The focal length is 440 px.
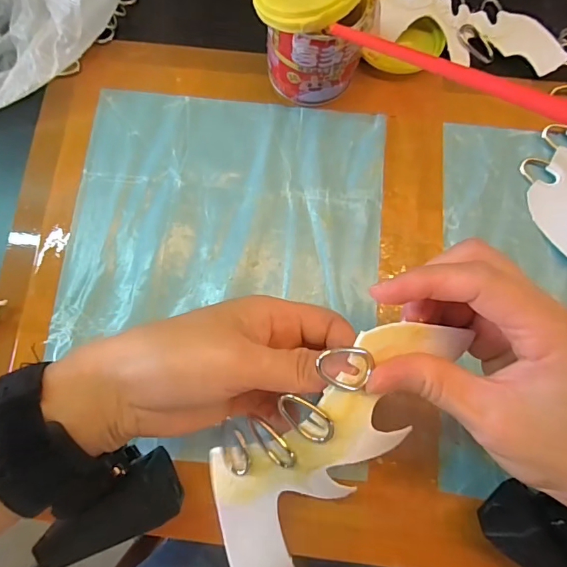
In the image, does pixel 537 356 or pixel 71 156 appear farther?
pixel 71 156

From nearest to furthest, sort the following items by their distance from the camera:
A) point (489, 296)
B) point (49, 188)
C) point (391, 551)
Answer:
point (489, 296) < point (391, 551) < point (49, 188)

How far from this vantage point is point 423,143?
12.47 inches

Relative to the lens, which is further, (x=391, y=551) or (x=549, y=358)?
(x=391, y=551)

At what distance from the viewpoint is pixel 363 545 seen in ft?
0.897

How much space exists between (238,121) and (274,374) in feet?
0.658

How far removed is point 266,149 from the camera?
0.313m

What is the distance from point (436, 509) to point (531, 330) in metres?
0.155

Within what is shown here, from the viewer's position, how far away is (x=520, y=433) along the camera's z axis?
185 millimetres

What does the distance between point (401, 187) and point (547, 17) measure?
0.176 metres

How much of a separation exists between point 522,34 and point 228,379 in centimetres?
32.8

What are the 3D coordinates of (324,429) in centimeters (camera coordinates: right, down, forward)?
(1.8, 6.6, 20.6)

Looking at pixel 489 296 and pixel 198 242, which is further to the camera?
pixel 198 242

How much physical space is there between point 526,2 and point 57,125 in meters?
0.364

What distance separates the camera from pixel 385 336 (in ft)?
0.656

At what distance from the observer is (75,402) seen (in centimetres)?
19.0

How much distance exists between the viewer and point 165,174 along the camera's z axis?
0.307 meters

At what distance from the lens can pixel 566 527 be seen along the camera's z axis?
9.05 inches

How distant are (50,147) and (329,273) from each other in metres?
0.220

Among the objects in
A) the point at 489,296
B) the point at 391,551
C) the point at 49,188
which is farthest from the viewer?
the point at 49,188

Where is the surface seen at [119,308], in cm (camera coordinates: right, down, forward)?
(-10.9, 1.7, 29.0)

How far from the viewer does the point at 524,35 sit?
326mm

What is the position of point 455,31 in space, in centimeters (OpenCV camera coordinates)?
(12.4, -18.3, 32.0)
